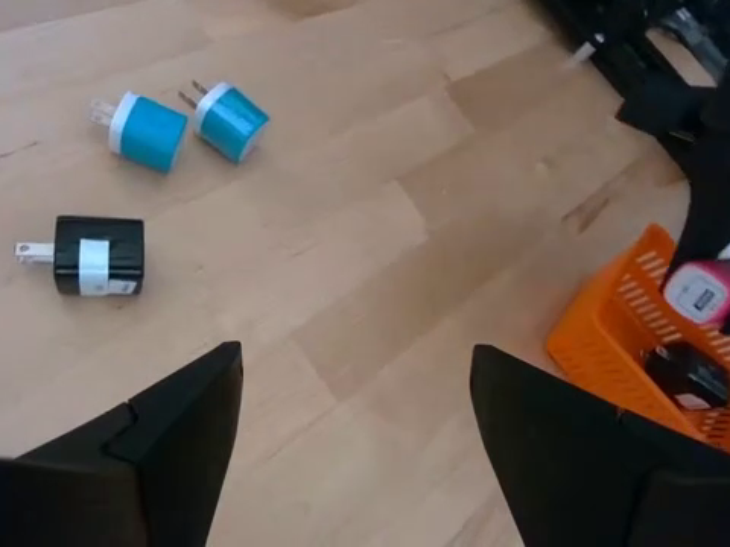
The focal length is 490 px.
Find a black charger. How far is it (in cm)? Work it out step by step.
Pixel: (96, 251)
Edges: (15, 256), (143, 256)
Size in pixels = 143 - 15 = 128 px
Real size ≈ 5.8 cm
Depth = focal length · real size / size in pixels = 490 · 5.8 / 128 = 22.2 cm
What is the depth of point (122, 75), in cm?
30.0
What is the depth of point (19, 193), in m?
0.253
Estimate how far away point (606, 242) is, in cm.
40.0
